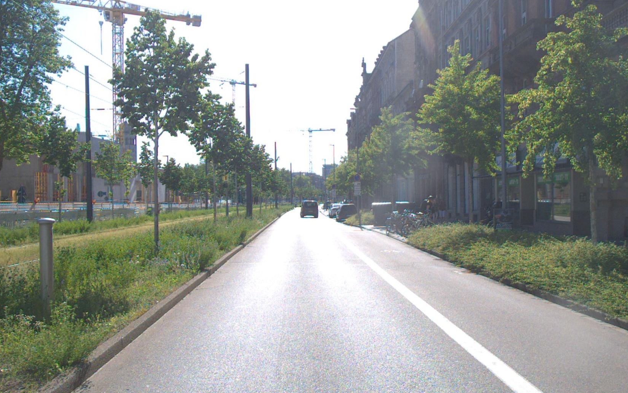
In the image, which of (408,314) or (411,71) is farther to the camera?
(411,71)

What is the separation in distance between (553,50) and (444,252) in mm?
6434

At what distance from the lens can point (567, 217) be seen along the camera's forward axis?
85.8ft

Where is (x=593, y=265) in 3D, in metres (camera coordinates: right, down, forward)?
(5.12, 1.21, 11.24)

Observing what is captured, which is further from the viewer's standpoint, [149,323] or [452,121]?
[452,121]

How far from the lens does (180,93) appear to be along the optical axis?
42.5ft

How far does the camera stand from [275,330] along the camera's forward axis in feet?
24.6

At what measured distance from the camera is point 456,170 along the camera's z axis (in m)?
43.3

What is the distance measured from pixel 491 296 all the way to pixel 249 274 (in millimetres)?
5188

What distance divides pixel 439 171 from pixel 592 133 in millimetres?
35341

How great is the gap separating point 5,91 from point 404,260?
4364 centimetres

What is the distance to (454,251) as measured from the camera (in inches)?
686

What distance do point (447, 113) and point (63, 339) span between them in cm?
1883

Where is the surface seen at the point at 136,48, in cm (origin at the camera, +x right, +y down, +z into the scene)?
(-392, -310, 1350)

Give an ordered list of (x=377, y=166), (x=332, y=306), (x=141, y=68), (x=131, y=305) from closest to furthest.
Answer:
1. (x=131, y=305)
2. (x=332, y=306)
3. (x=141, y=68)
4. (x=377, y=166)

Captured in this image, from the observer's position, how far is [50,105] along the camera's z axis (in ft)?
181

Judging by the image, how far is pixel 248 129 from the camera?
38.7m

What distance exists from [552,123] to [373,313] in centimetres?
819

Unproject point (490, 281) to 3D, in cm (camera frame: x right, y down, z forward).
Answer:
(375, 171, 1305)

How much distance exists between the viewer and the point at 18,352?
16.0 feet

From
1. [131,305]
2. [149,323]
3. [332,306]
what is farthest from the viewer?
[332,306]

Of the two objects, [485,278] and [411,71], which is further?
[411,71]

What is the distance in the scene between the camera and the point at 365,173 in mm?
52831
